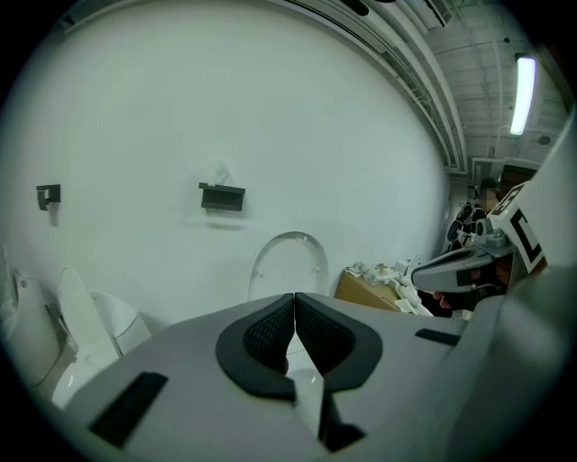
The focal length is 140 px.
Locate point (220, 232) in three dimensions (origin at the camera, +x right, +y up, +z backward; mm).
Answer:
(-302, -14, -555)

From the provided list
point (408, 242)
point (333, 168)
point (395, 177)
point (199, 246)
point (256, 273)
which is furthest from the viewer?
point (408, 242)

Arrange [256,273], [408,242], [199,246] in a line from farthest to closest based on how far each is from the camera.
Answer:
[408,242] > [199,246] > [256,273]

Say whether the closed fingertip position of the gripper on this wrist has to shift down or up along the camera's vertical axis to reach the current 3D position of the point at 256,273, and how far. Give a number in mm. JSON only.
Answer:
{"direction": "down", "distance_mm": 110}

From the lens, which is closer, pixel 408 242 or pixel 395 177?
pixel 395 177

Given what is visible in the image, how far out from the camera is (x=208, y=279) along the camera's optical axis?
57.8 cm

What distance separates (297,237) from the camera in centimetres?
53.7

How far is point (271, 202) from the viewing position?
61.2 centimetres

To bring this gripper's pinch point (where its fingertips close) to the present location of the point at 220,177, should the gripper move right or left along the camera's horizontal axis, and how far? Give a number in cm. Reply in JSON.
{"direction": "left", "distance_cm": 26.0}

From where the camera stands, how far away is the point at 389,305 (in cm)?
57.9

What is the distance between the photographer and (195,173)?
455mm

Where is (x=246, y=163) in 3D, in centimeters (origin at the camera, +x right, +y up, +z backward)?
(-18.2, 27.4, -52.4)

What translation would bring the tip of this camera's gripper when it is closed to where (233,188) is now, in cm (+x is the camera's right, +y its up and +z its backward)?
(-21.0, 19.9, -34.3)

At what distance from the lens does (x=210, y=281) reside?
583 mm

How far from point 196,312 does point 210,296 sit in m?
0.15

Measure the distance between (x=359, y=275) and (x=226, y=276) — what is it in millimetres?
858

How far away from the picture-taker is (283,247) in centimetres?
51.8

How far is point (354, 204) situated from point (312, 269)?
20.34 inches

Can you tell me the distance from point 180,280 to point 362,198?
1.14 m

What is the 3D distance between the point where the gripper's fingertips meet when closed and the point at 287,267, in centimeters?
43.1

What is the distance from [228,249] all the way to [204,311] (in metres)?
0.40

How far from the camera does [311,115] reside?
56.4cm

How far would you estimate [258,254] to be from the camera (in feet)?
1.47

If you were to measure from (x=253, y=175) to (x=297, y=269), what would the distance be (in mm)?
438

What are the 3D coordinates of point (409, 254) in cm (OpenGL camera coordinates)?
(158.9, -34.2, -145.3)

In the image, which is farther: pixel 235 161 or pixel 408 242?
pixel 408 242

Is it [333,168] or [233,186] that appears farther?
[333,168]
